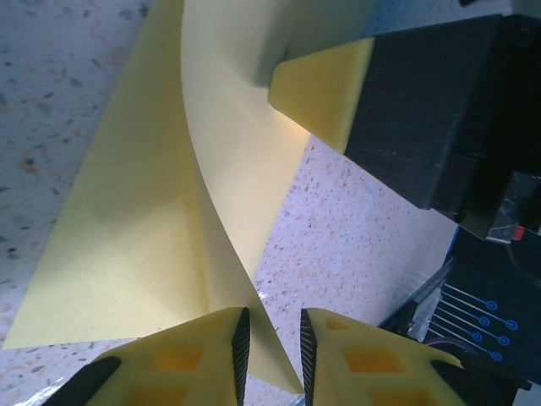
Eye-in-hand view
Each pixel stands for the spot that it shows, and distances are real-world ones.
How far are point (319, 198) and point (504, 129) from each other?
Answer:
0.107 meters
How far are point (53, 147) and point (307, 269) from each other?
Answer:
0.163 meters
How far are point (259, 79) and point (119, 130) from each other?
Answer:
0.059 meters
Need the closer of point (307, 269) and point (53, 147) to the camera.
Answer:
point (53, 147)
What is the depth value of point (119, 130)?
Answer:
0.098 meters
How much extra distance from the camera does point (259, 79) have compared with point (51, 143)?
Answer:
0.045 meters
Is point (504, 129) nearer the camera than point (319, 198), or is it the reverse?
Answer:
point (504, 129)
